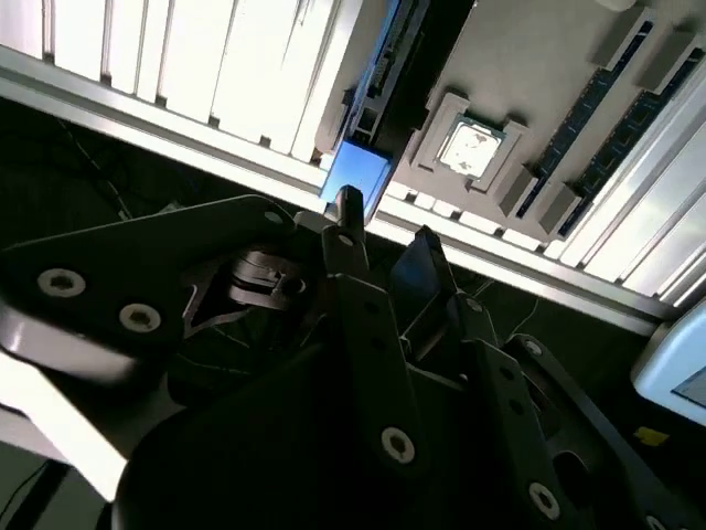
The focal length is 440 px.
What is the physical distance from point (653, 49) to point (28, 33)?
41.3cm

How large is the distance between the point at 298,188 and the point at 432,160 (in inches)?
4.19

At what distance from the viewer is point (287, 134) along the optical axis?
324mm

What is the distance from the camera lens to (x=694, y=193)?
33.2 centimetres

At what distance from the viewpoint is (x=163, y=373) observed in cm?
7.1

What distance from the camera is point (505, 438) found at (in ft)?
0.248

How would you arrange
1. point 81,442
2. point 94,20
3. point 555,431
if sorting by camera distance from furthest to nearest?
point 94,20
point 555,431
point 81,442

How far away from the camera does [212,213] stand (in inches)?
3.89

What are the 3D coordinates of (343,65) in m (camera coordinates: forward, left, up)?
(0.295, 0.005, 0.133)

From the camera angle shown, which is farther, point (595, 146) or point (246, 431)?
point (595, 146)

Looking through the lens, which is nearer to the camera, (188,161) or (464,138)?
(464,138)

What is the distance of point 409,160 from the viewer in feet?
1.056

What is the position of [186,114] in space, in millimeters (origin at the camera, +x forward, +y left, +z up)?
(321, 122, 110)

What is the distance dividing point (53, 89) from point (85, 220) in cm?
115.5

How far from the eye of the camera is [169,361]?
6.9 centimetres

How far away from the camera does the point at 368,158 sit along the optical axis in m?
0.167

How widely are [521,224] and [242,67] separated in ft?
0.785

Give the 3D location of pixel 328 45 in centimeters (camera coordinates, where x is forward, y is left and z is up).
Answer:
(29.2, 1.6, 14.6)

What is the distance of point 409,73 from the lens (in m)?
0.154

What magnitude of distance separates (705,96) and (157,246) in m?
0.369

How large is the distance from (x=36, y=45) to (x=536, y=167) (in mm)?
361

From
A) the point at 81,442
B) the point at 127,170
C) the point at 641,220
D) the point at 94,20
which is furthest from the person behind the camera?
the point at 127,170

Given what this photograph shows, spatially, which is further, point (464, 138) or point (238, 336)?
point (238, 336)
